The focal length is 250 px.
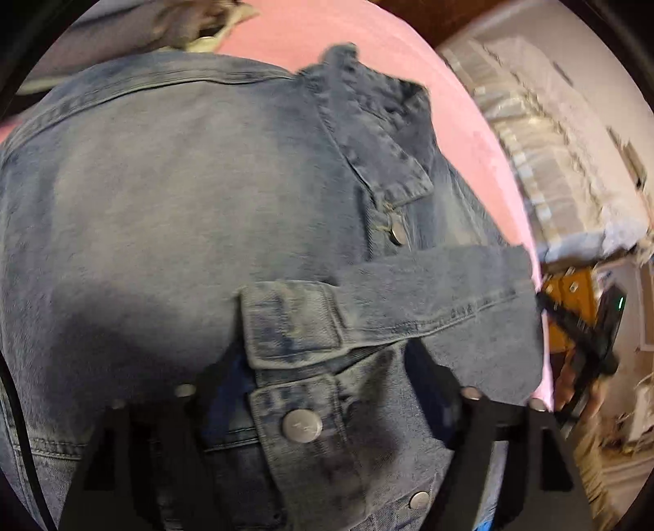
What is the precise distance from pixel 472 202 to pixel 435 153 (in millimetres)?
72

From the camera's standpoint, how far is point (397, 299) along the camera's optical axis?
0.420 ft

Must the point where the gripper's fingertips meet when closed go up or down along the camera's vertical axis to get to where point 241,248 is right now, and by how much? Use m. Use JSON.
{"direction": "up", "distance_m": 0.045}

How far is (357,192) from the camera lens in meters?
0.126

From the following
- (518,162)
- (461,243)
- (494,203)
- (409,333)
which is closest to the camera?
(409,333)

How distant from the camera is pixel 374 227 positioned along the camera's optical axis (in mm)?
128

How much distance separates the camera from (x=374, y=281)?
12.1cm

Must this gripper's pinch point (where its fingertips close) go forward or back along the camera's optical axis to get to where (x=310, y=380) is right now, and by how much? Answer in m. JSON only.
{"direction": "back", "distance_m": 0.036}

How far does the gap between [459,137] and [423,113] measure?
0.500 ft

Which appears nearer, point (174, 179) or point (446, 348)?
point (174, 179)

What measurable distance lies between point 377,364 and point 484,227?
20.4cm

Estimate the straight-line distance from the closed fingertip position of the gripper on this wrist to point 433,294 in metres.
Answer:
0.073

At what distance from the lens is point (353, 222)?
0.120 m

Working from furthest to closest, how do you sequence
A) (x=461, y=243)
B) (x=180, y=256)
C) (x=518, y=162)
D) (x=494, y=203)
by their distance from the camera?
(x=518, y=162) → (x=494, y=203) → (x=461, y=243) → (x=180, y=256)

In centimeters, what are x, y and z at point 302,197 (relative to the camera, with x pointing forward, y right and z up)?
(10.5, -1.0, 3.4)

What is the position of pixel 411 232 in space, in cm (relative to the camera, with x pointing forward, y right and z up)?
(14.7, 5.3, 2.7)

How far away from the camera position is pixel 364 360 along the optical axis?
111 mm

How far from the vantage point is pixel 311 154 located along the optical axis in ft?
0.372

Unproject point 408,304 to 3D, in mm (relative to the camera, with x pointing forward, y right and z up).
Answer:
(132, 45, -15)

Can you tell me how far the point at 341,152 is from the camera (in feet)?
0.412

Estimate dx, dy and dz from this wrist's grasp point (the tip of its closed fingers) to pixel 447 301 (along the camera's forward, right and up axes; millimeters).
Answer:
(24, 81, 18)

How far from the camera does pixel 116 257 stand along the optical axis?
62 millimetres

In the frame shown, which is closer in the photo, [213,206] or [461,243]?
[213,206]

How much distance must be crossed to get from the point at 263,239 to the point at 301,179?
37 millimetres

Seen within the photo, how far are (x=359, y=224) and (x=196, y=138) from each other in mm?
87

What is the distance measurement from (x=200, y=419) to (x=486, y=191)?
14.63 inches

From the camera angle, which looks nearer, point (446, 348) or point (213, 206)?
point (213, 206)
